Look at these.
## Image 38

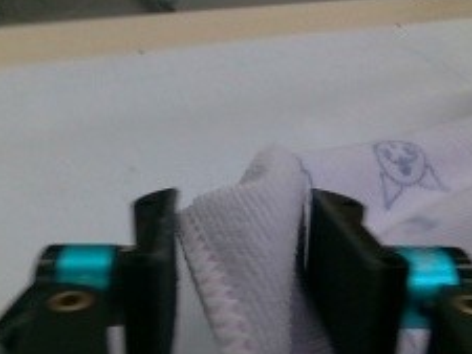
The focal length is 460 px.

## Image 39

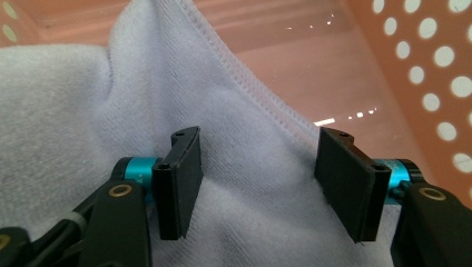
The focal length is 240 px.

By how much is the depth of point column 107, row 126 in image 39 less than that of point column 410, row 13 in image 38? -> 29.3 centimetres
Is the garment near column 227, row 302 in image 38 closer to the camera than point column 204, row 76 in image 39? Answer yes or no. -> yes
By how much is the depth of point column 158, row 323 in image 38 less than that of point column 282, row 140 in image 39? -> 5.5 centimetres
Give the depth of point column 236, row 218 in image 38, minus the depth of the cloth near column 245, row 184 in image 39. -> -2.5 centimetres
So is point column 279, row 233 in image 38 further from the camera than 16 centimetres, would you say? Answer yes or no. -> no
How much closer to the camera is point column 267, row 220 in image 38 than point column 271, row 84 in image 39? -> 9.3 centimetres
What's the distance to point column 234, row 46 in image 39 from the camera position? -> approximately 19.4 centimetres
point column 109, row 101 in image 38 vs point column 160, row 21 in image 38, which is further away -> point column 160, row 21 in image 38
